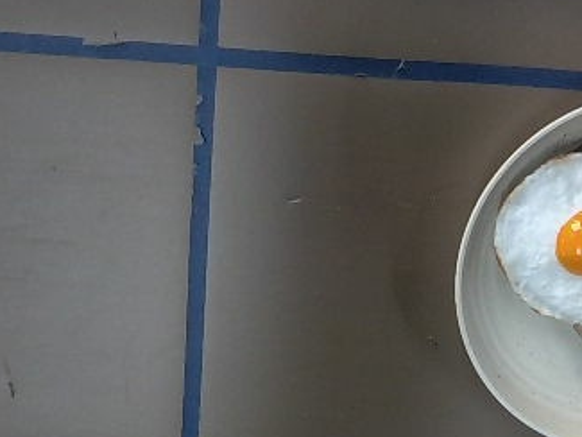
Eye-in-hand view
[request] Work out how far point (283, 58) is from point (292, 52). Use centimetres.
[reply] 0.5 centimetres
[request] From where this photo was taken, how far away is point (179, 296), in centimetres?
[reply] 46.6 centimetres
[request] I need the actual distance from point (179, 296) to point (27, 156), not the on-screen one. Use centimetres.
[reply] 11.2 centimetres
